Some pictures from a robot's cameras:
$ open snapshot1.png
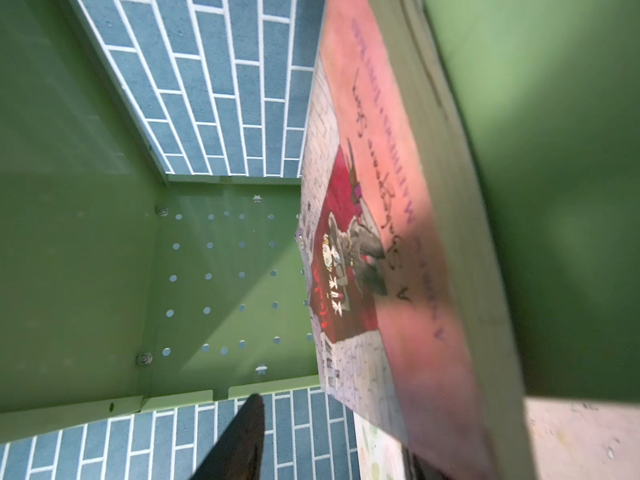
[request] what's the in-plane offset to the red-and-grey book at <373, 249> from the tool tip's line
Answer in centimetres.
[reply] Right 2 cm and up 5 cm.
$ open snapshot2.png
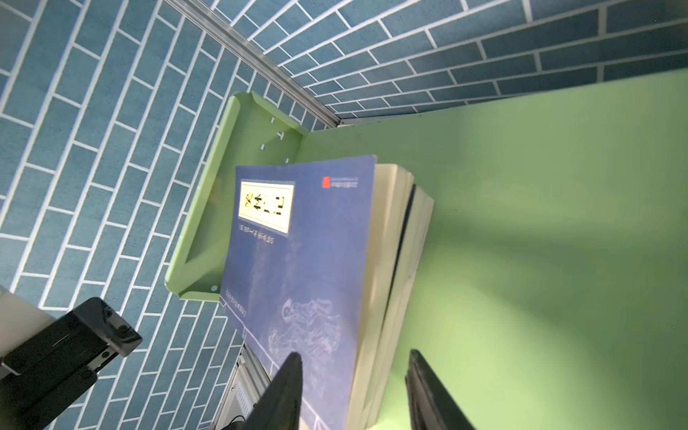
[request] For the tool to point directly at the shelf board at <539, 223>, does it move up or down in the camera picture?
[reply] Up.
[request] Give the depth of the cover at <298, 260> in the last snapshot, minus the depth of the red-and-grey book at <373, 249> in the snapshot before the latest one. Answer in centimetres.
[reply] 6 cm.
